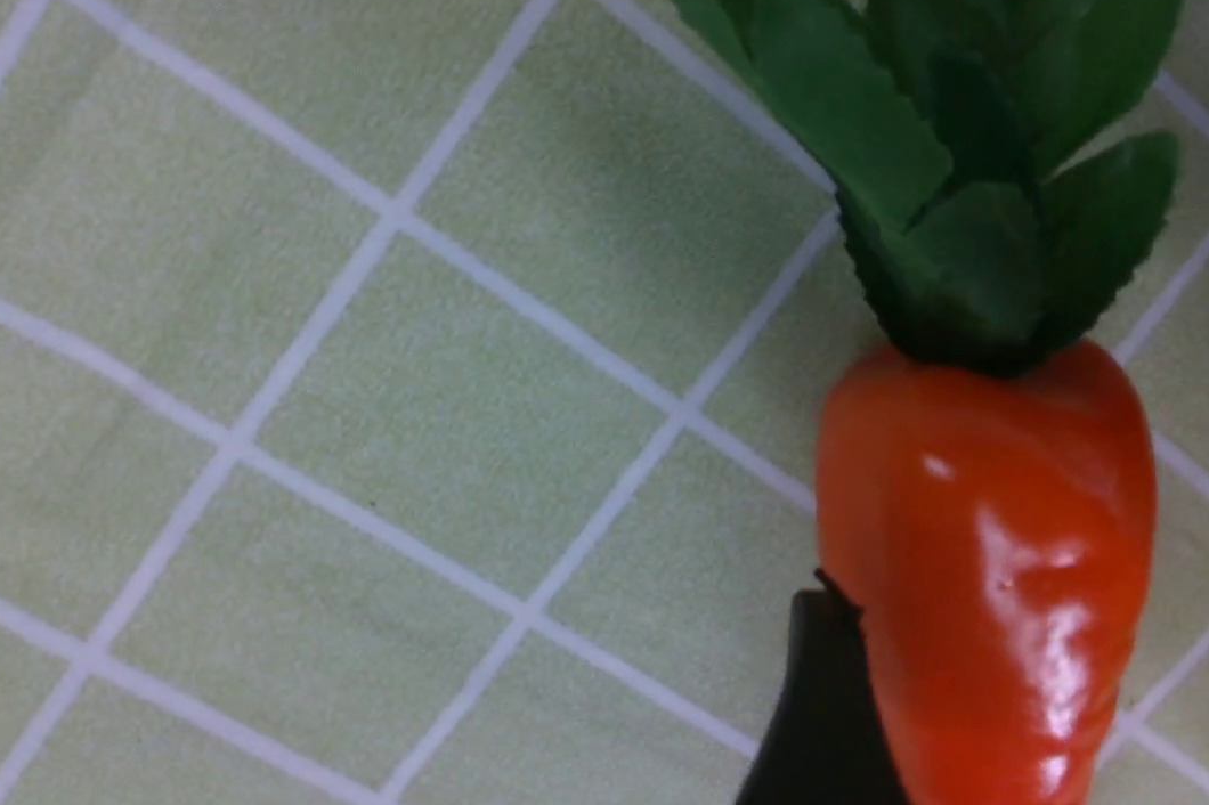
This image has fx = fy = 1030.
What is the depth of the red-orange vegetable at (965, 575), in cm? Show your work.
Physical size ≈ 3.8 cm
Edge pixels: (832, 579), (1150, 570)
Apparent size = √((1150 - 832)² + (579 - 570)²) = 318 px
Depth = focal length × physical size / apparent size = 1030 × 3.8 / 318 = 12.3 cm
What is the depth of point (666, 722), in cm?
16.2
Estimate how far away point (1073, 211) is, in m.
0.12
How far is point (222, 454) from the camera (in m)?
0.14
